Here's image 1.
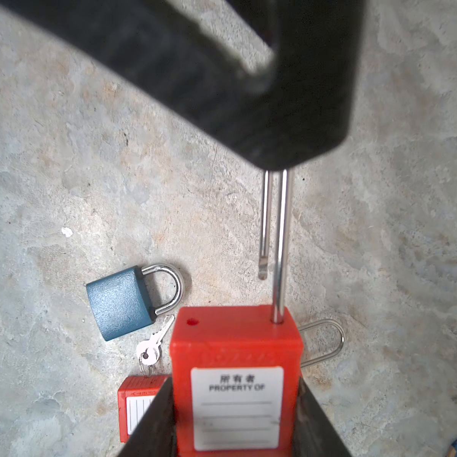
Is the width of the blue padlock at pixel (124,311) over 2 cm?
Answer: yes
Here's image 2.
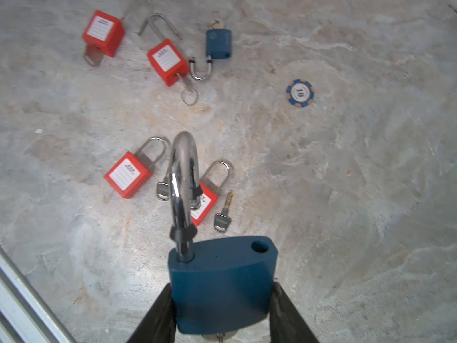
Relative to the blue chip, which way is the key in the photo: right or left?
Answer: left
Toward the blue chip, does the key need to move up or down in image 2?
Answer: up
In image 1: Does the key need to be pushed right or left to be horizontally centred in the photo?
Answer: right
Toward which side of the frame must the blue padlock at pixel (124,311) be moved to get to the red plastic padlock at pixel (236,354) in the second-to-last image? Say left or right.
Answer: right
